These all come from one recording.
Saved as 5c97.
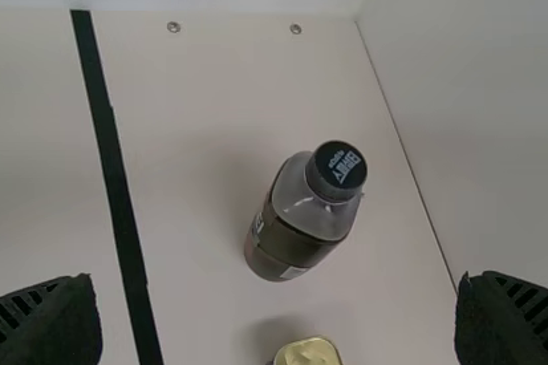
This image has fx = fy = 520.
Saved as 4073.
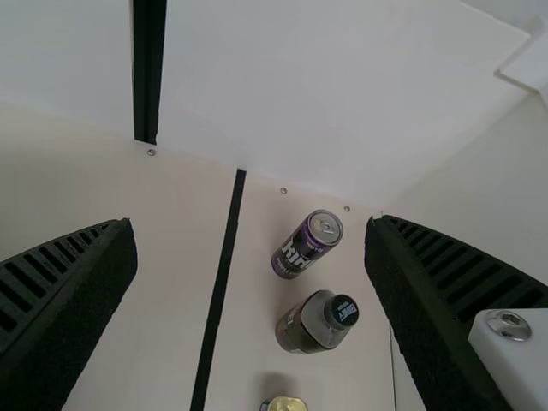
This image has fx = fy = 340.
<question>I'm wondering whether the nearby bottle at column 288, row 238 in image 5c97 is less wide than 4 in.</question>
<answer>Yes</answer>
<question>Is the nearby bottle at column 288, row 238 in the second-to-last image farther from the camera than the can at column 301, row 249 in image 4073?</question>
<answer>No</answer>
